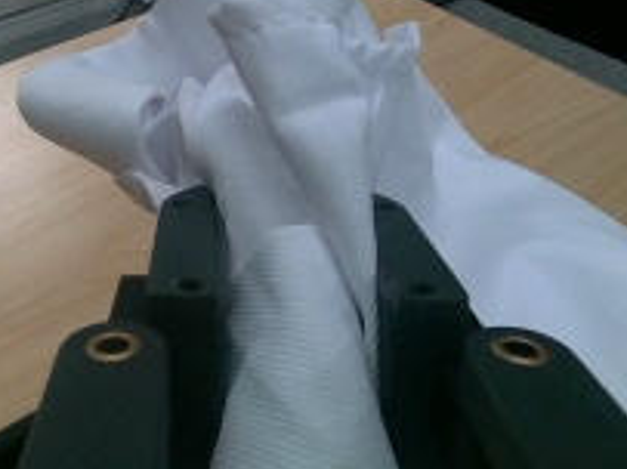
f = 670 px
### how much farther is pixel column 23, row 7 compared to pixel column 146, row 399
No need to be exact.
Pixel column 23, row 7 is farther by 165 centimeters.

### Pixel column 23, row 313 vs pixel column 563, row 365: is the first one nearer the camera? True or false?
false

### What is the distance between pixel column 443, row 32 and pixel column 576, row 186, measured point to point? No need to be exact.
Just about 18 centimeters.

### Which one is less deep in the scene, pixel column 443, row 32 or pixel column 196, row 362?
Looks like pixel column 196, row 362.

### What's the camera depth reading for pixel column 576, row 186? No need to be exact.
40 centimeters.

